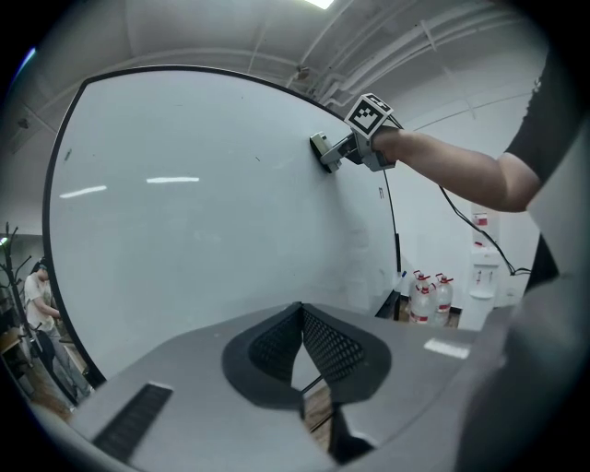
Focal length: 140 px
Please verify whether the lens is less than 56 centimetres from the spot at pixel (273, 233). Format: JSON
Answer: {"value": true}
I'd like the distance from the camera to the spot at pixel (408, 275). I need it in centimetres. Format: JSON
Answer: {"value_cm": 148.0}
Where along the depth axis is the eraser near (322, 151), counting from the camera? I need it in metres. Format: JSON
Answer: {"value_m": 0.334}
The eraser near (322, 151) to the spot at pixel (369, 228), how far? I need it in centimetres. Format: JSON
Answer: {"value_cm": 34.7}
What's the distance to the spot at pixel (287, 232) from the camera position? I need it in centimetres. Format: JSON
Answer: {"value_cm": 28.5}
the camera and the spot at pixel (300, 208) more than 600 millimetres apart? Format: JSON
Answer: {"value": false}
